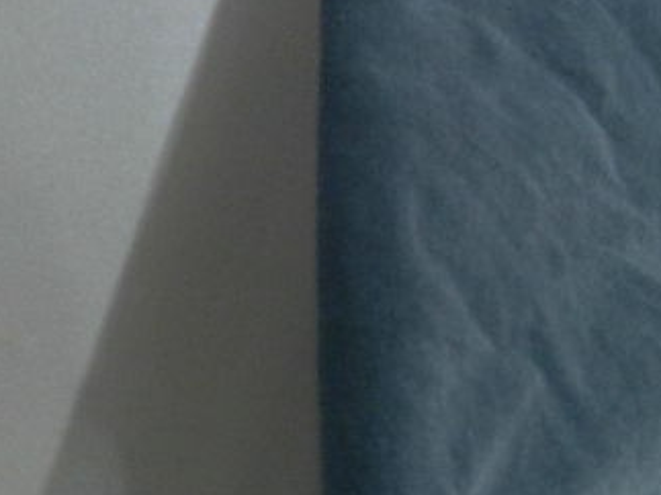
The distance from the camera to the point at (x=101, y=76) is 18.4 centimeters.
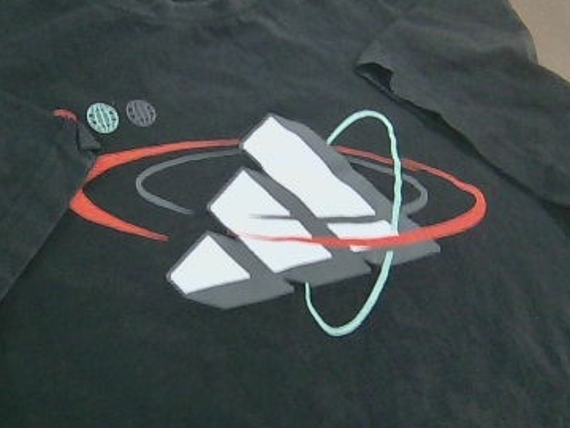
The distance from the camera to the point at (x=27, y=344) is 31.4 centimeters.
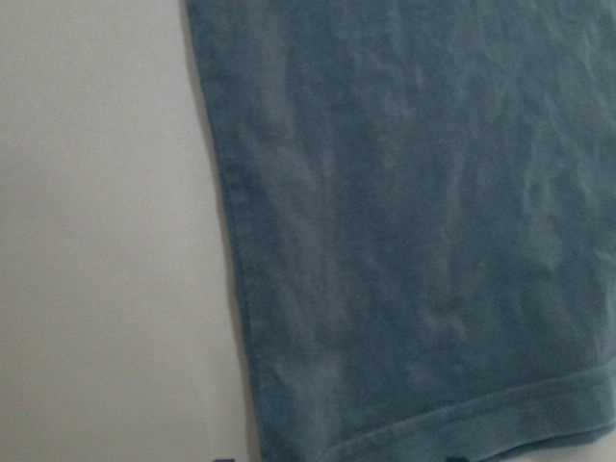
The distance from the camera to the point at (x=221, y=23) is 17.9 centimeters.
